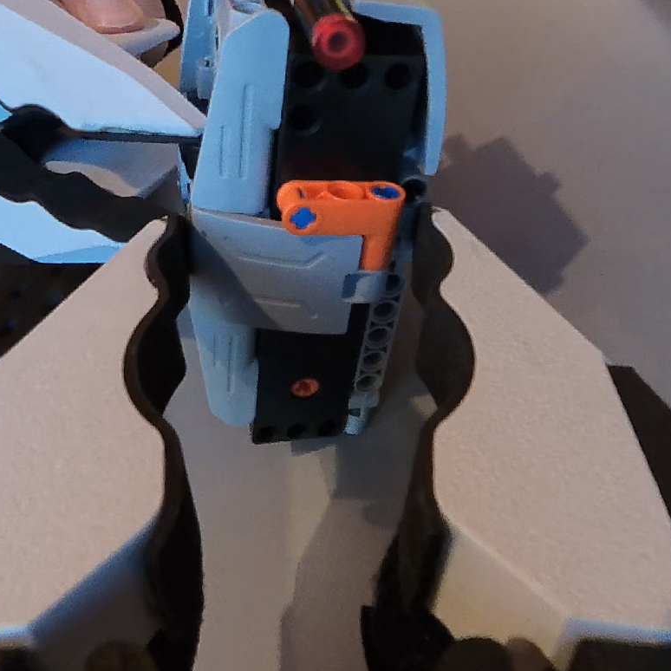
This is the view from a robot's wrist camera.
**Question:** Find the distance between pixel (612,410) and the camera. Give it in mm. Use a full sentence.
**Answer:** Relative to the camera, pixel (612,410) sits at a depth of 88 millimetres.

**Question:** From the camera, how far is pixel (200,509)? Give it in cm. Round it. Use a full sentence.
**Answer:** The distance from the camera to pixel (200,509) is 20 centimetres.

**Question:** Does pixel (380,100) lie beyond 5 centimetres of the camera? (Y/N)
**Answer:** Y

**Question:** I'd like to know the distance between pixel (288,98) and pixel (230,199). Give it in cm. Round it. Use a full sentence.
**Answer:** As the crow flies, pixel (288,98) to pixel (230,199) is 2 centimetres.

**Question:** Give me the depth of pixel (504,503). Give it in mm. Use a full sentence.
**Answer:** Pixel (504,503) is at a depth of 77 millimetres.

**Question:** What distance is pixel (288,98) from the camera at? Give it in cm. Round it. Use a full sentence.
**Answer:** The camera sees pixel (288,98) at a depth of 12 centimetres.

